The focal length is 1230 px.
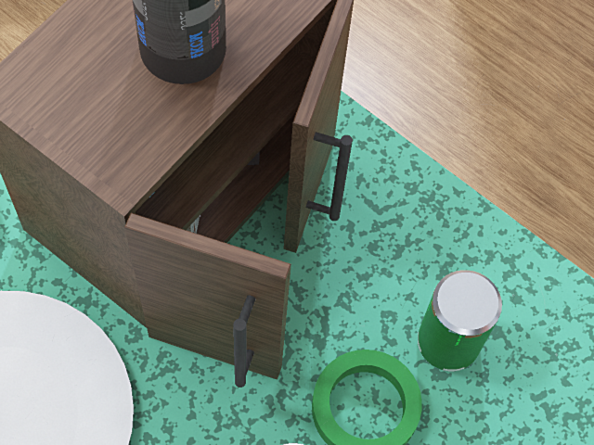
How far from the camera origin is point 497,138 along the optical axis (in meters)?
2.191

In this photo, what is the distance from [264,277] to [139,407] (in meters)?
0.298

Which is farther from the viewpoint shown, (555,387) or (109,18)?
(555,387)

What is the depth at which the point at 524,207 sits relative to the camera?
2.138 metres

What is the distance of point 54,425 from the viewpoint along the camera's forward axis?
1.217 meters

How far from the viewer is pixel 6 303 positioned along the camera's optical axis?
1.255 metres

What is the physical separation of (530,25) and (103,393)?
1.353 metres

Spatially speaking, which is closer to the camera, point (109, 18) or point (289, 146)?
point (109, 18)

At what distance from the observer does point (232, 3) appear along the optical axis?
1098 mm

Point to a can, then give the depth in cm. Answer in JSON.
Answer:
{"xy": [458, 320], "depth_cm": 115.3}

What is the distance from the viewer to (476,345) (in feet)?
3.897

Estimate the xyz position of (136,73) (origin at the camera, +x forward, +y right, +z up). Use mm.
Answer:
(1064, -139, 129)

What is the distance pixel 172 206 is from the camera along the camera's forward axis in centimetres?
116.2

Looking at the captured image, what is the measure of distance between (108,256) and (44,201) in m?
0.080

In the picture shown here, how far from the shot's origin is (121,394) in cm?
122.0

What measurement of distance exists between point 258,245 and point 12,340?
0.896 feet

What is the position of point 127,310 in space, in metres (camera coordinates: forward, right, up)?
(1.261, -0.174, -0.090)

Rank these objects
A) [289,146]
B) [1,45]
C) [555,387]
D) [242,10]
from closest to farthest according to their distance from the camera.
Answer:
1. [242,10]
2. [555,387]
3. [289,146]
4. [1,45]
